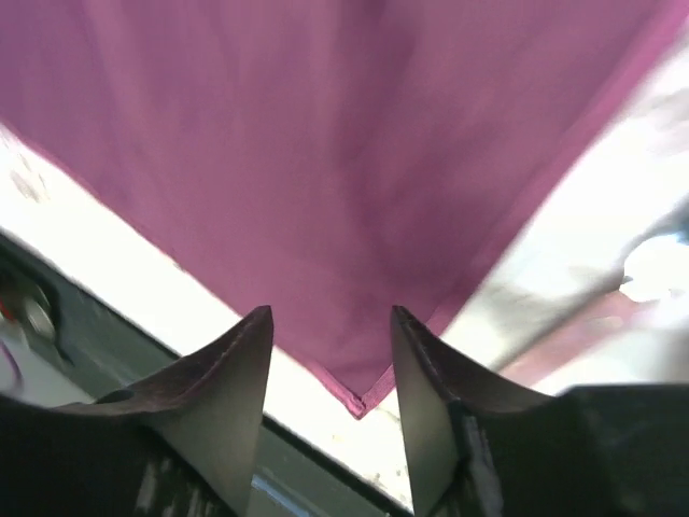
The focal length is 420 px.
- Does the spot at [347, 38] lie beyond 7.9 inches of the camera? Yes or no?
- No
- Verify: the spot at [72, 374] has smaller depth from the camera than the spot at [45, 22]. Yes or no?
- No
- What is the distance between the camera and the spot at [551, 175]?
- 5.3 inches
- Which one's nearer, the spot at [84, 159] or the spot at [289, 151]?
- The spot at [289, 151]
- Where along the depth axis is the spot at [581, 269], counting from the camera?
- 5.6 inches
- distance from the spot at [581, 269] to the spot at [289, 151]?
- 4.7 inches
